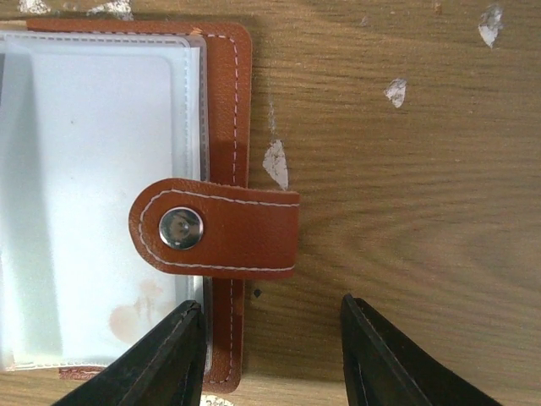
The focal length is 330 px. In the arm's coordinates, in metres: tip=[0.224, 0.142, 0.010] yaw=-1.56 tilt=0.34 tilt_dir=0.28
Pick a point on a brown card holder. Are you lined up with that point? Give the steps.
Brown card holder: at (248, 241)
Spot straight below the gripper: (274, 313)
Offset right in the image: about -0.004 m
Offset up in the image: about 0.027 m
Image right, in the arm's axes = (cos(yaw), sin(yaw)) = (cos(-1.56), sin(-1.56)) = (0.011, -1.000)
Image up, in the arm's axes = (-sin(yaw), cos(yaw)) = (1.000, 0.011)
Move = offset right * image right + offset up * image up = -0.004 * (0.011, -1.000) + 0.027 * (1.000, 0.011) = (0.027, 0.004) m
Target = tip + move = (0.224, 0.142) + (0.027, 0.004) = (0.251, 0.146) m
Distance to move = sqrt(0.027^2 + 0.004^2) = 0.027 m
Lined up (within 0.02 m)? 0.027 >= 0.02, so no
